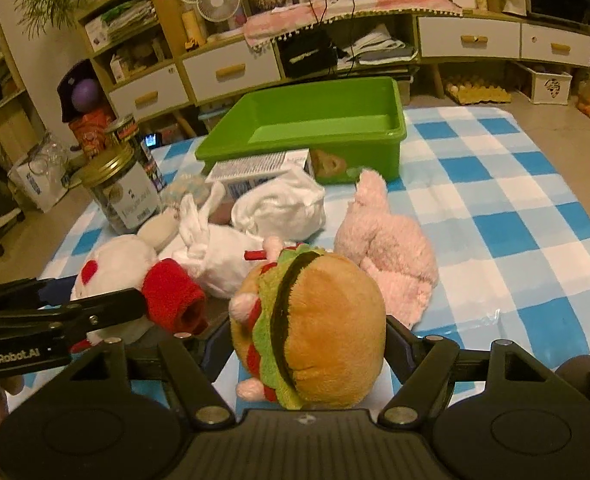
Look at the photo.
Q: Which sits further from the lens, pixel [304, 253] or pixel [345, 439]?
A: Pixel [304, 253]
Q: Checking: how far is pixel [74, 168] from my camera right now?
A: Around 147.4 centimeters
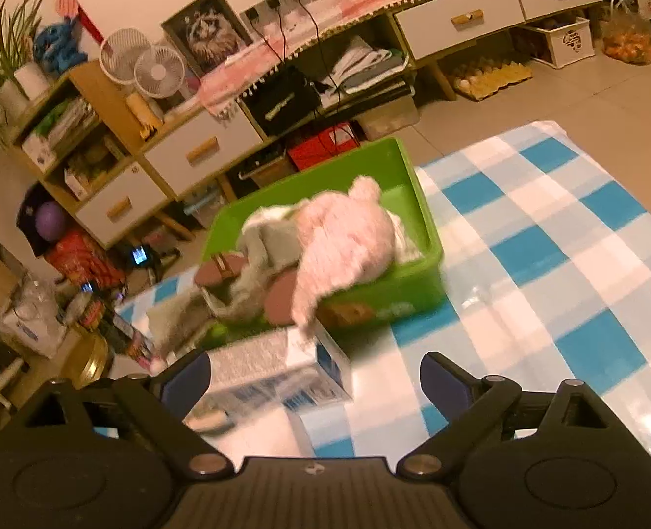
Q: Which sits further from the lens, pixel [64, 254] or pixel [254, 265]?
A: Pixel [64, 254]
Q: Checking: how far is pixel [353, 25] from my camera right now?
A: Around 91.8 centimeters
